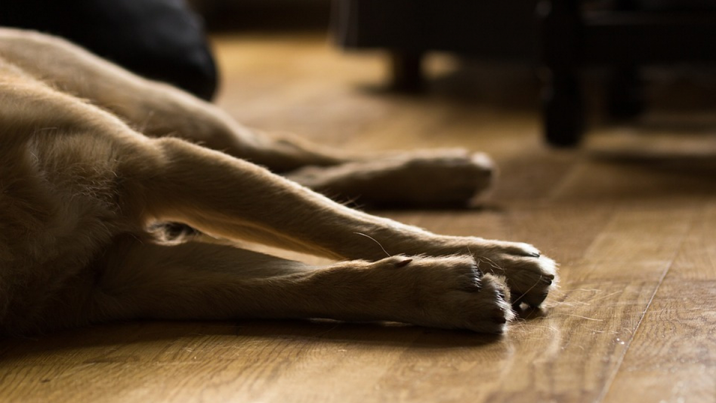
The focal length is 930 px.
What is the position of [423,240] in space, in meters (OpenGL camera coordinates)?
(0.11, -0.06, -1.52)

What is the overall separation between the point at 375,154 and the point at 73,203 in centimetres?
105

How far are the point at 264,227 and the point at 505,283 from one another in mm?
416

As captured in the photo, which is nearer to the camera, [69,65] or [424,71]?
[69,65]

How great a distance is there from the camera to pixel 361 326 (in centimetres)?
145

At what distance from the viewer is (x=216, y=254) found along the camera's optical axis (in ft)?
5.21

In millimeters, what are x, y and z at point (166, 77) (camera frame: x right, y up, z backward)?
(-518, 335, -2518)

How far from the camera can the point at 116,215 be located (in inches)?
61.6

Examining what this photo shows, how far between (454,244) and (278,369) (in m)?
0.38

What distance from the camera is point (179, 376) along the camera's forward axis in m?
1.30

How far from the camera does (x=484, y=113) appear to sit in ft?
12.3

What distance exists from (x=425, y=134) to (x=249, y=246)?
143cm

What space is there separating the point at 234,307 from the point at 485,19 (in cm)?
265

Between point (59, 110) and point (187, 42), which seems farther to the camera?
point (187, 42)

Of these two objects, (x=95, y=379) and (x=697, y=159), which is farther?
(x=697, y=159)

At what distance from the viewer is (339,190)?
2.24 m

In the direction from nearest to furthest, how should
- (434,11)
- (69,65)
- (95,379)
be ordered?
(95,379) < (69,65) < (434,11)

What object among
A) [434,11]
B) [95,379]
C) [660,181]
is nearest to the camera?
[95,379]

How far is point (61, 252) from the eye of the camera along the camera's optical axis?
1479mm

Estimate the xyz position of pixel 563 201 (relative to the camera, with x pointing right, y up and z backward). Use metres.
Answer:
(0.51, 0.00, -2.31)

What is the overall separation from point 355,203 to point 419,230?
705 mm

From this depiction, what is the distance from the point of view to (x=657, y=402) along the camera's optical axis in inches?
44.4

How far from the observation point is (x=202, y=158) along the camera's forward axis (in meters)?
1.59
